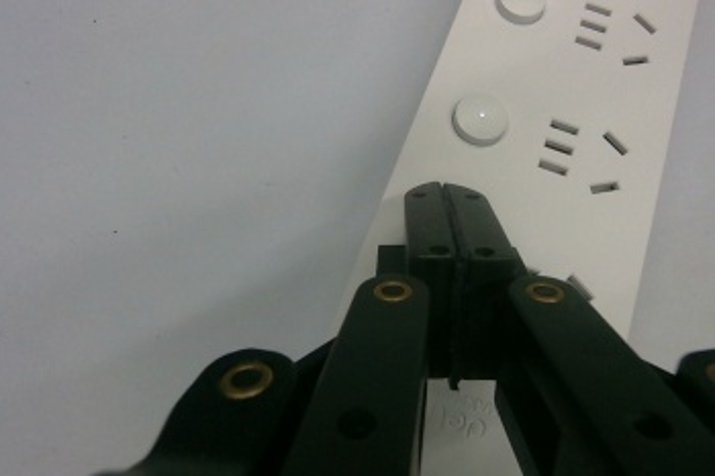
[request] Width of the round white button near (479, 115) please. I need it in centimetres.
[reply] It's about 1.5 centimetres across.
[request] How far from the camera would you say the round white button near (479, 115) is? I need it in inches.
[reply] The camera is 4.6 inches from the round white button near (479, 115).
